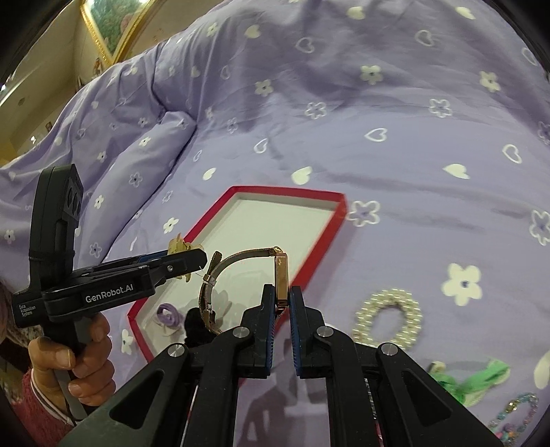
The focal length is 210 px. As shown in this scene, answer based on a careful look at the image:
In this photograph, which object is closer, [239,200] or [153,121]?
[239,200]

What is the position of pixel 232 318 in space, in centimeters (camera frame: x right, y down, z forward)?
(-4.9, 8.6, 20.7)

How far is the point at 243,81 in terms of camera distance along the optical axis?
404 mm

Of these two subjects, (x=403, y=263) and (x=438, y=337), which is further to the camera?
(x=403, y=263)

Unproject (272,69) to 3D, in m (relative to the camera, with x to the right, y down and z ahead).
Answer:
(-0.015, -0.363, 0.358)

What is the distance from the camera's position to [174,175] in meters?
0.579

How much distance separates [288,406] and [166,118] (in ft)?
2.791

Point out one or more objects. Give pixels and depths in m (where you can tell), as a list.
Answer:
- green hair tie [471,378]
- pearl ring-shaped hair tie [388,316]
- gold watch [281,275]: 0.118 m
- beaded bracelet [512,415]

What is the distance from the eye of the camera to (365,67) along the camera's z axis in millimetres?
276

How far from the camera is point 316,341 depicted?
73mm

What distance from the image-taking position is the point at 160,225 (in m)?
0.430

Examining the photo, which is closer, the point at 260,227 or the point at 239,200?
the point at 260,227

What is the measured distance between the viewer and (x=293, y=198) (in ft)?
0.962

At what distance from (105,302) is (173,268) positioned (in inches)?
2.66

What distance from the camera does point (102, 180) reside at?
1.672 ft

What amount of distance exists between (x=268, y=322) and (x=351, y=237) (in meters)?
0.166

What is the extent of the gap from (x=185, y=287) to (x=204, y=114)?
0.554m

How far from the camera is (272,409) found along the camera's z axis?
0.131m
